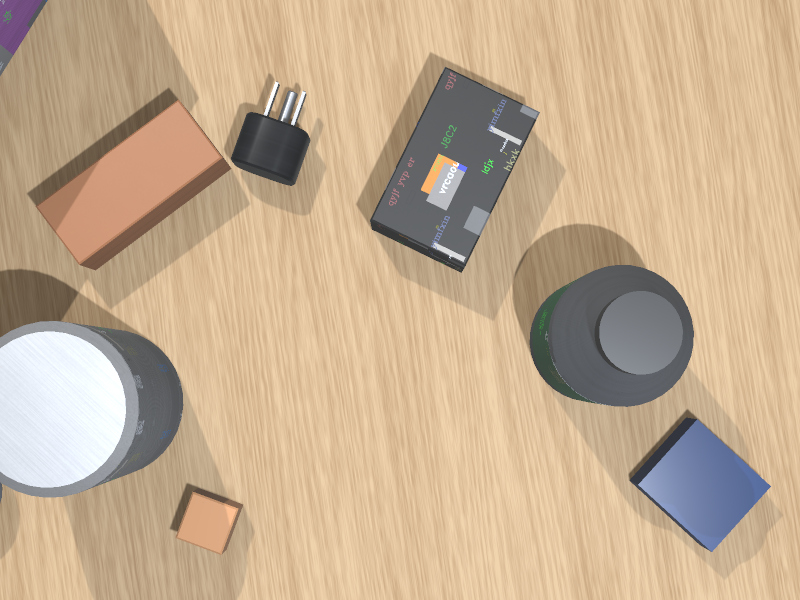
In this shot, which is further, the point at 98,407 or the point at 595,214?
the point at 595,214

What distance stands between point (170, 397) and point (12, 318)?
0.312ft

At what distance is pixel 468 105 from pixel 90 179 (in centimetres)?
16.6

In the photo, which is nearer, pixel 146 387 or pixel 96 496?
pixel 146 387

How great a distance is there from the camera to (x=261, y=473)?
0.671 metres

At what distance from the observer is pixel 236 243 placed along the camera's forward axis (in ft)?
2.219

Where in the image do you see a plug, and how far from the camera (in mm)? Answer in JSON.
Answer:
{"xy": [273, 142], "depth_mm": 646}

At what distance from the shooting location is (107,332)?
1.928 feet

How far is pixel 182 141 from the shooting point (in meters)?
0.642

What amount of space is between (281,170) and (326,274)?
56 mm

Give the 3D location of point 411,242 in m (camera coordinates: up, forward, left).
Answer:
(0.025, 0.644, -0.005)

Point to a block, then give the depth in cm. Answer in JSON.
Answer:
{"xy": [209, 521], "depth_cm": 64.9}

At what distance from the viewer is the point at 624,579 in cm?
66.9

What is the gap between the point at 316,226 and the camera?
2.220ft

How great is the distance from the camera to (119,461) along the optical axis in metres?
0.554

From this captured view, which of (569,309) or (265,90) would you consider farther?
(265,90)

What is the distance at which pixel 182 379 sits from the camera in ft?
2.209

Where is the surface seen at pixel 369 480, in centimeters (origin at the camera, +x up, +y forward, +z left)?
(-8.2, 67.1, 1.4)

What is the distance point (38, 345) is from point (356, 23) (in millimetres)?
225
